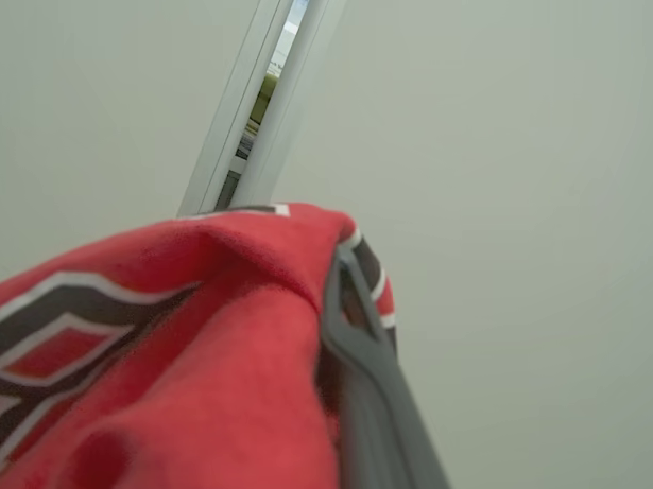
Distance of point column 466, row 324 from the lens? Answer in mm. 602 mm.
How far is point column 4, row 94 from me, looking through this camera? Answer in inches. 16.3 in.
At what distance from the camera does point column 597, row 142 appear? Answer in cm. 62.6 cm.
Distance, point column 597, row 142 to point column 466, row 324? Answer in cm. 27.3 cm.
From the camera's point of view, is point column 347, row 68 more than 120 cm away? No.
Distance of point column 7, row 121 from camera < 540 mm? Yes.
